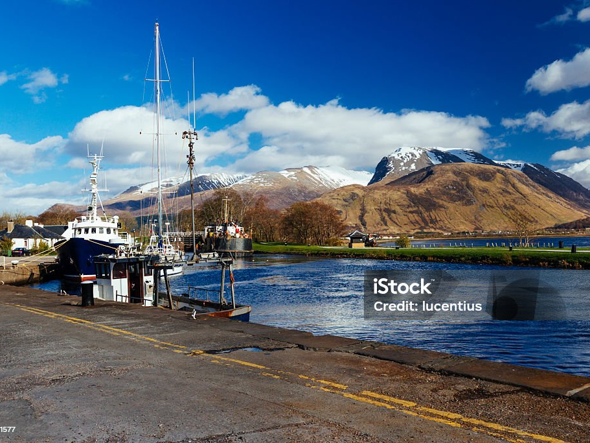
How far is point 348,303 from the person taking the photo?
1504 inches

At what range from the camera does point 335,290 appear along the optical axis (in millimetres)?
47903

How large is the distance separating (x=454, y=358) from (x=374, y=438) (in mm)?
5261

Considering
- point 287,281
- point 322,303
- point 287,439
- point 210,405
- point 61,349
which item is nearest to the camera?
point 287,439

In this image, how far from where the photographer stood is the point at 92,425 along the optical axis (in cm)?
794

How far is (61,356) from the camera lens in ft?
42.6

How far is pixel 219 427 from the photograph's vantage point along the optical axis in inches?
302

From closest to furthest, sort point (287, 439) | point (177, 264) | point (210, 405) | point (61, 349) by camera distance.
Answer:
point (287, 439), point (210, 405), point (61, 349), point (177, 264)

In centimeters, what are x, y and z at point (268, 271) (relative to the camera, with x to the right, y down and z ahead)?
(-402, 759, 7453)

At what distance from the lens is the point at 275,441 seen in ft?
23.5

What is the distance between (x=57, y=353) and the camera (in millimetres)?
13320

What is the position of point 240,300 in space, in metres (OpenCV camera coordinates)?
(-4.59, 6.68, 41.48)

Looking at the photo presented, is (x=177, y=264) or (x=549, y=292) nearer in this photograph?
(x=177, y=264)

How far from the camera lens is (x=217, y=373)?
36.1ft

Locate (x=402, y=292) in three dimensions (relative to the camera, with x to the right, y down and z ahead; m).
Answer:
(10.33, 6.86, 47.13)

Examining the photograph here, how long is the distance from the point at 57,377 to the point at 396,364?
763cm

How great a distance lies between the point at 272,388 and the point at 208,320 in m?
9.50

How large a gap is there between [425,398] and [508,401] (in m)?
1.40

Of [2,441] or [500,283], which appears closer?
[2,441]

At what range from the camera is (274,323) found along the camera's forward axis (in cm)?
2965

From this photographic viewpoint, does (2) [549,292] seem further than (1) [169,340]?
Yes

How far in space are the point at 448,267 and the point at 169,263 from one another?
169 feet

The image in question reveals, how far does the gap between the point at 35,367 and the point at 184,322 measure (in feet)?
22.4
